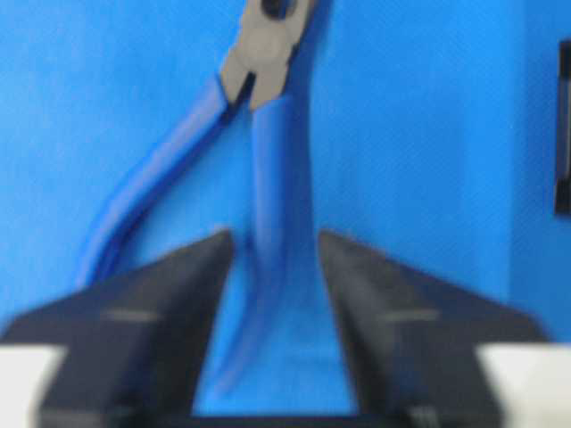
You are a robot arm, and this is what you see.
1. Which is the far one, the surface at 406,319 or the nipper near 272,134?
The nipper near 272,134 is further away.
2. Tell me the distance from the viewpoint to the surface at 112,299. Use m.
That's 0.097 m.
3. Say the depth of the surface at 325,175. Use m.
I'd say 0.157 m.
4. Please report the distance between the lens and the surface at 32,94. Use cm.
It's about 15.8 cm away.
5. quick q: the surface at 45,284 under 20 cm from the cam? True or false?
True.
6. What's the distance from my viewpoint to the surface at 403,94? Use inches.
Somewhere near 6.0 in.
